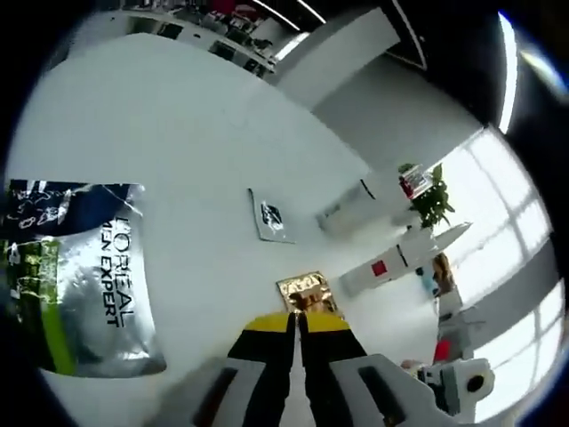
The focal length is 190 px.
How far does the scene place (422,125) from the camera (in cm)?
183.8

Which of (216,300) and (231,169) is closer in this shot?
(216,300)

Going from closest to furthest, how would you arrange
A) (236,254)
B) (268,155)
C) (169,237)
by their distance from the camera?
(169,237)
(236,254)
(268,155)

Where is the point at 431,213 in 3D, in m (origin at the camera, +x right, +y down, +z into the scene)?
(0.665, -0.054, 0.729)

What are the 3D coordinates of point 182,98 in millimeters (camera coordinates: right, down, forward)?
(-123, -140, 148)

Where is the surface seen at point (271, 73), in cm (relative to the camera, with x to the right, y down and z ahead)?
(-30.9, -213.8, 202.9)

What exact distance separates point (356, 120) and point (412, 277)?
2817 mm

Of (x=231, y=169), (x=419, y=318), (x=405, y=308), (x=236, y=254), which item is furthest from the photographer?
(x=419, y=318)

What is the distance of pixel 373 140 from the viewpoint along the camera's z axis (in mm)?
2323

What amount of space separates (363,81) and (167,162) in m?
3.608

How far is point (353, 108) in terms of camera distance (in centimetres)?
254.8

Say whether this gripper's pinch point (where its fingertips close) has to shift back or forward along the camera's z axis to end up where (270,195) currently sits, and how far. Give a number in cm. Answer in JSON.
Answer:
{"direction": "forward", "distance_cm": 4.1}

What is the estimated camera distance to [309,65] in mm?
1763

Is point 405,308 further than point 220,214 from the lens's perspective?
Yes

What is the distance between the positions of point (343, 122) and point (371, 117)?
0.480m

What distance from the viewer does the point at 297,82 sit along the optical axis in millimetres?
1963

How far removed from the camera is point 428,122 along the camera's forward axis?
1777mm

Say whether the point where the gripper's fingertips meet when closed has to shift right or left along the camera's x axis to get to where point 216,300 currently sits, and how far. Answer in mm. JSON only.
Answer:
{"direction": "left", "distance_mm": 36}

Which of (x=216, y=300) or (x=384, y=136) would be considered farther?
(x=384, y=136)

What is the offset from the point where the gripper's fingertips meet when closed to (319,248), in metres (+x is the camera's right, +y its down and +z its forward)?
(0.027, -0.028, 0.051)

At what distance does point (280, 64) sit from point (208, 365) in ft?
9.783

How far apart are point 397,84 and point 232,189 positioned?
11.086 ft

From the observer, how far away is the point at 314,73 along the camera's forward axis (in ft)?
6.159

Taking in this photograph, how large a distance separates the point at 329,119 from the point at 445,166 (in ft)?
6.656

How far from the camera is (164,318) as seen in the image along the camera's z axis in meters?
0.060

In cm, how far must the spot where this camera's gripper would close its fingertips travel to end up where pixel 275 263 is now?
2.6

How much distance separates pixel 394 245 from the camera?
0.431 meters
